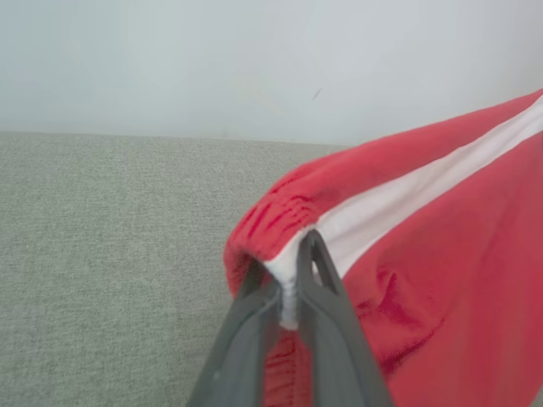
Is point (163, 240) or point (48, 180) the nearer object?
point (163, 240)

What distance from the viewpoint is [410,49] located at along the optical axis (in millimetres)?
528

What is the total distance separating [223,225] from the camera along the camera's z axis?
0.241 m

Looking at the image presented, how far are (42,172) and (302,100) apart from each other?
36.5 centimetres

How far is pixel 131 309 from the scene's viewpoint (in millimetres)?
175

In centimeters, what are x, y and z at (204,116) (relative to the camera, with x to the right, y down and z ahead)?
(-9.0, -11.7, 50.4)

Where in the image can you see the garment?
(464,274)

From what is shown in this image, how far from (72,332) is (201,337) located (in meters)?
0.057

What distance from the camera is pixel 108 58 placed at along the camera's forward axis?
16.95 inches

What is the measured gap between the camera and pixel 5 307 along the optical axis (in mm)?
162

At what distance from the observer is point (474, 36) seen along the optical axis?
54.1 cm

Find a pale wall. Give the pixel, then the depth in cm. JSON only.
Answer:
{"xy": [178, 34], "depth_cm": 43.8}

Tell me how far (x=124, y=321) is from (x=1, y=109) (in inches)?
15.28

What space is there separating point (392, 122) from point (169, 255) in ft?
1.607

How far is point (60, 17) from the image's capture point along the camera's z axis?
39.5 cm

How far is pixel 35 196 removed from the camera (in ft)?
0.749

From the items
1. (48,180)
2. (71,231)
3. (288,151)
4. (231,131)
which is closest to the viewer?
(71,231)

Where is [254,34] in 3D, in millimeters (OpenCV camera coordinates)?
(-20, -207, 461)

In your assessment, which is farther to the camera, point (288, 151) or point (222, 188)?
point (288, 151)
